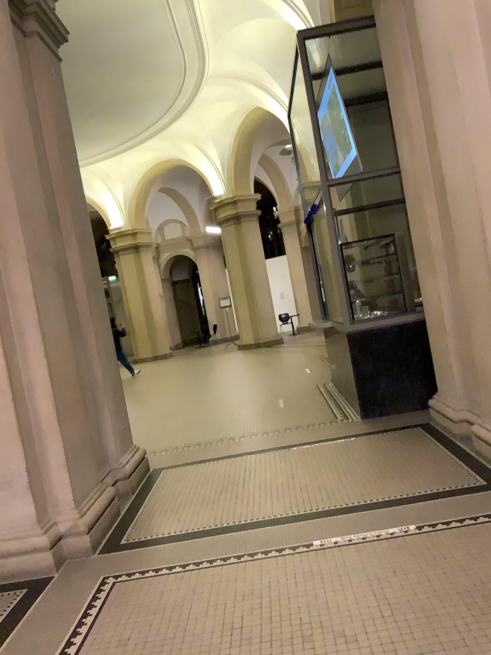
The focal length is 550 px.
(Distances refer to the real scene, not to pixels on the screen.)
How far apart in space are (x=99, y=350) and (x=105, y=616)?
2441mm

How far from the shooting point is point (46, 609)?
2902mm

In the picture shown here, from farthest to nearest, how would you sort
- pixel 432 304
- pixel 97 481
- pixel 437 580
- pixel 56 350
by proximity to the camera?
pixel 432 304 → pixel 97 481 → pixel 56 350 → pixel 437 580

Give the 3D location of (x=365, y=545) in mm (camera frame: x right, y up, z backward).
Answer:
(665, -1230, -2986)

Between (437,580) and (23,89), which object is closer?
(437,580)

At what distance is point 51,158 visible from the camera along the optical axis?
4.48m

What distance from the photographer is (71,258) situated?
14.8ft

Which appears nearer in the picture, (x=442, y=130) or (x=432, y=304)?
(x=442, y=130)

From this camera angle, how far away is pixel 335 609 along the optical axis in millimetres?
2410

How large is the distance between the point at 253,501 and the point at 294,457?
925 millimetres

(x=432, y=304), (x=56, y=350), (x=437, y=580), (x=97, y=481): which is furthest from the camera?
(x=432, y=304)

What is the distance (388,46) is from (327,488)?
3.54 metres

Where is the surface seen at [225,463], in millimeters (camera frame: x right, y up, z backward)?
(-174, -1292, -4938)

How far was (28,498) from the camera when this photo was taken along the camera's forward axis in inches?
138

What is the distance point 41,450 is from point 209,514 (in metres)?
1.23

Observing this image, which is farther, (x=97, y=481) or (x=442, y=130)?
(x=97, y=481)

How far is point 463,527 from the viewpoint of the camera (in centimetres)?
298

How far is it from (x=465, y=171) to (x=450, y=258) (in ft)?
3.34

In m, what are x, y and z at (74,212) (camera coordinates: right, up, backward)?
(-1.50, 0.95, -4.82)

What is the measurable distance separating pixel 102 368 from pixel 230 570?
232 centimetres

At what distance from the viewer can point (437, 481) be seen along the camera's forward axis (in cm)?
366

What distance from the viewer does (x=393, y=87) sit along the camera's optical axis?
461cm

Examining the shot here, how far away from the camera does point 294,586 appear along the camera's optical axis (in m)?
2.68
